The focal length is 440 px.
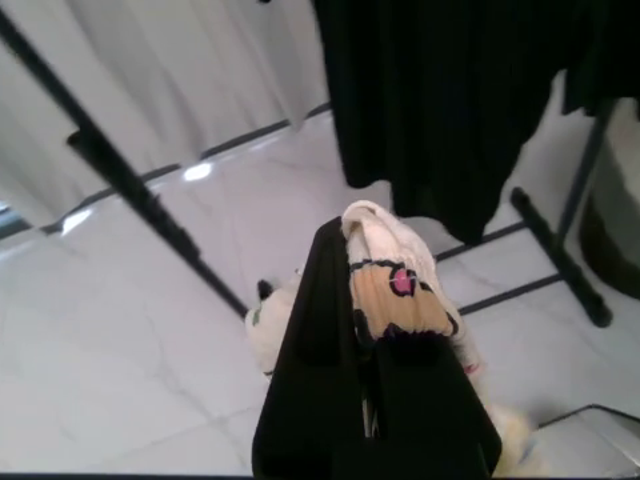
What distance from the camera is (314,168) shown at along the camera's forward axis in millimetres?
1405

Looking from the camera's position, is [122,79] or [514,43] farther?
[122,79]

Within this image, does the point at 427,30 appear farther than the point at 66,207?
No

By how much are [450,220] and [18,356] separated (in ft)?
4.19

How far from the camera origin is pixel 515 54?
44.5cm

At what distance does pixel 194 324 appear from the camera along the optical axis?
1178mm

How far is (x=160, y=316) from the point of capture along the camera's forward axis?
3.984ft

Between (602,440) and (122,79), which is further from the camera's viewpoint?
(122,79)

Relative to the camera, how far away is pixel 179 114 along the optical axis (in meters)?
1.39

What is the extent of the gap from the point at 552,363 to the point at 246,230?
2.883ft

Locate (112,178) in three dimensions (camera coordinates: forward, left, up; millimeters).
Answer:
(544, 264, 79)

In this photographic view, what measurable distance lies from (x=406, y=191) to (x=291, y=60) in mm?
812

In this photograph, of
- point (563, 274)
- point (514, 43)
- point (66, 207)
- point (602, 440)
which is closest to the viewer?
point (514, 43)

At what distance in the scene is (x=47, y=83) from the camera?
1.474 ft

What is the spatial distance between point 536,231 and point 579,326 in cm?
25.0

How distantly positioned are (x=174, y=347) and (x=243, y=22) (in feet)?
3.04

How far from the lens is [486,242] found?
1.11m

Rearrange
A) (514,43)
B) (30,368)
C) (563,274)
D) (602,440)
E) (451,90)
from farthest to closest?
1. (30,368)
2. (563,274)
3. (602,440)
4. (451,90)
5. (514,43)

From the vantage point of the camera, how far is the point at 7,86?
46.84 inches

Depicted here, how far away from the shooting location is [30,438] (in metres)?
1.09

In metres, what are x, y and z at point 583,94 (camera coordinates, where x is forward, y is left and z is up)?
(0.439, -0.266, 0.148)

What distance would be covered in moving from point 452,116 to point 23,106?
4.186ft

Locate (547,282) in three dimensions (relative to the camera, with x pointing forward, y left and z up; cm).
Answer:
(102.3, -53.6, -9.9)
